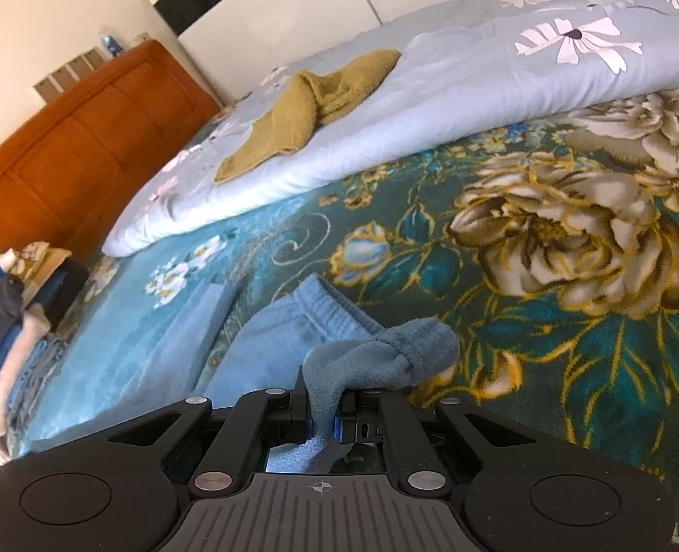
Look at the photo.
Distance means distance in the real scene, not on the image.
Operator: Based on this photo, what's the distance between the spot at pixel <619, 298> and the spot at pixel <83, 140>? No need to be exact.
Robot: It comes to 64 in.
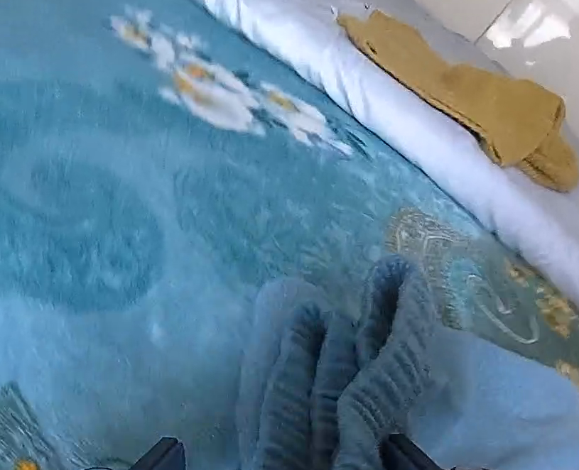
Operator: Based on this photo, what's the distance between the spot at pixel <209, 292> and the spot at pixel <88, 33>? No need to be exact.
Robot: It comes to 10 in.
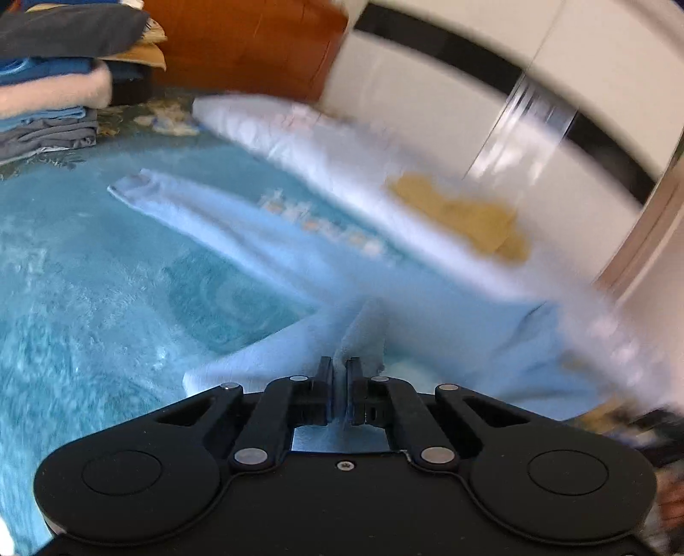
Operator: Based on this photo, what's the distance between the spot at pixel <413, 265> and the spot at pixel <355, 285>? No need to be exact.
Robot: It comes to 6 in.
